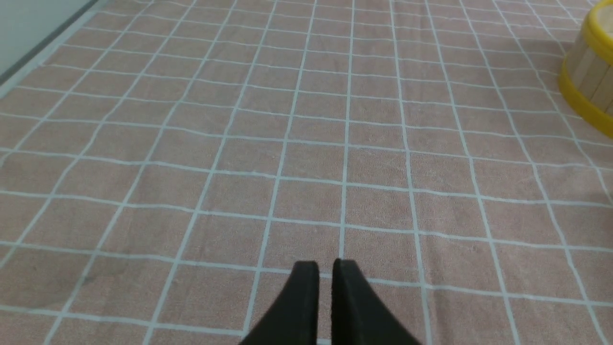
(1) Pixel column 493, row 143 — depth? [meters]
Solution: 0.352 m.
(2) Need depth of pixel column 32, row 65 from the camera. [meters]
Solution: 0.397 m.
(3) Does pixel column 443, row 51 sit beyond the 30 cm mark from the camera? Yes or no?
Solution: Yes.
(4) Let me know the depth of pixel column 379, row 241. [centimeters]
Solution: 27.8 cm.
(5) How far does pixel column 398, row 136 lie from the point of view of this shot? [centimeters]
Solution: 35.1 cm.
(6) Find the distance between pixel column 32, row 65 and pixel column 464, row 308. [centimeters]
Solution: 41.2 cm.
